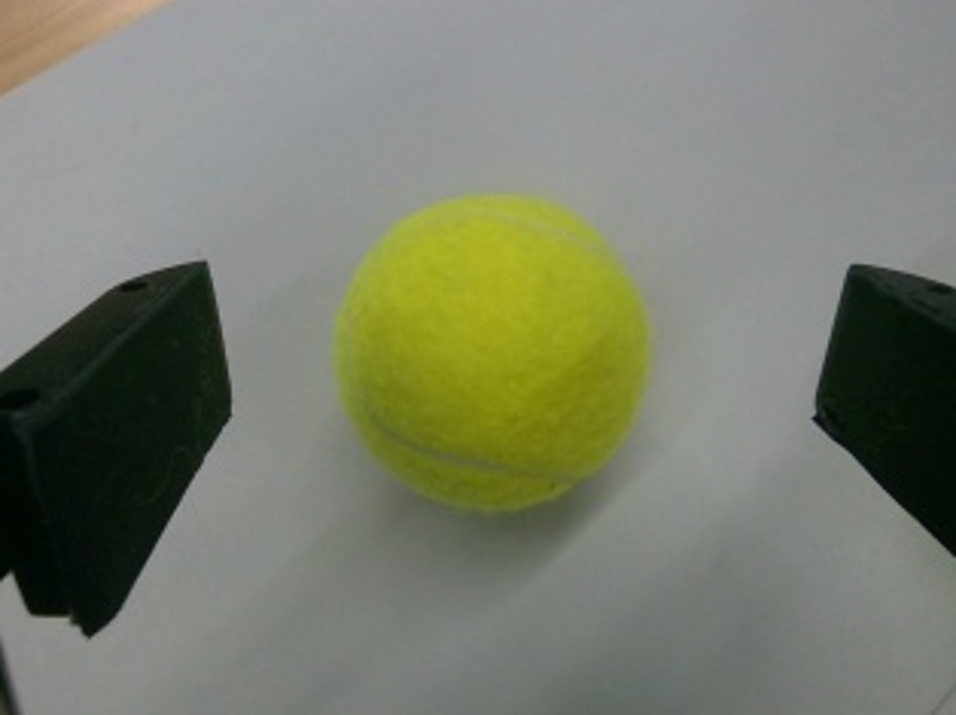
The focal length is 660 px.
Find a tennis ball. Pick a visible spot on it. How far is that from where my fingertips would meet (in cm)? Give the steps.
Where the fingertips would meet: at (509, 321), depth ≈ 10.8 cm
Tennis ball: at (491, 324), depth ≈ 11.3 cm
Ahead = object depth - fingertip depth = 11.3 - 10.8 = 0.5 cm
Right of the fingertips ≈ -0.3 cm
Down from the fingertips ≈ 0.0 cm
Straight-line distance = √(ahead² + right² + down²) = √(0.5² + (-0.3)² + 0.0²) = 0.6 cm
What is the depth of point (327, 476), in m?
0.167
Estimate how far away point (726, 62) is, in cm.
21.2
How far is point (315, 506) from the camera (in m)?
0.165
